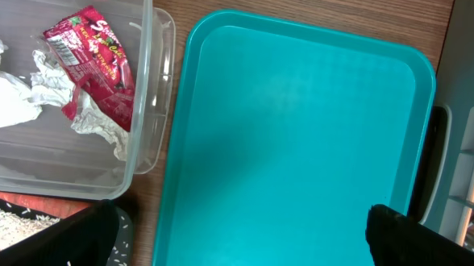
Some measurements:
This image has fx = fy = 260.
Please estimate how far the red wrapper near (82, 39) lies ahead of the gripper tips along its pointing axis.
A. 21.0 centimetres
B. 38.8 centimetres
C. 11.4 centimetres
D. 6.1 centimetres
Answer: A.
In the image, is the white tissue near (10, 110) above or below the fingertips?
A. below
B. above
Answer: B.
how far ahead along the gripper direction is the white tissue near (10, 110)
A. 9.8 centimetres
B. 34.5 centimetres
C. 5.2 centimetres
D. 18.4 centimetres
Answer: D.
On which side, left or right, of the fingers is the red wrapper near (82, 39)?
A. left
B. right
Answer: A.
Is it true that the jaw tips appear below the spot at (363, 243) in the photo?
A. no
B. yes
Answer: A.
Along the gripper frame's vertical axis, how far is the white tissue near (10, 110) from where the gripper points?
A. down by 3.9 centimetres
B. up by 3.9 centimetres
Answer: A.
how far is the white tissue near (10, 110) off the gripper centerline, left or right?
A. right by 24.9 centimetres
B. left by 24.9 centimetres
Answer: B.
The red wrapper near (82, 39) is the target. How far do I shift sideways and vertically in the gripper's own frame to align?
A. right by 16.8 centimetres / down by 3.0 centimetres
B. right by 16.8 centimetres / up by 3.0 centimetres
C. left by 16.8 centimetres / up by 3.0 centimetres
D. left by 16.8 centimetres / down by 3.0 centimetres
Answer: C.
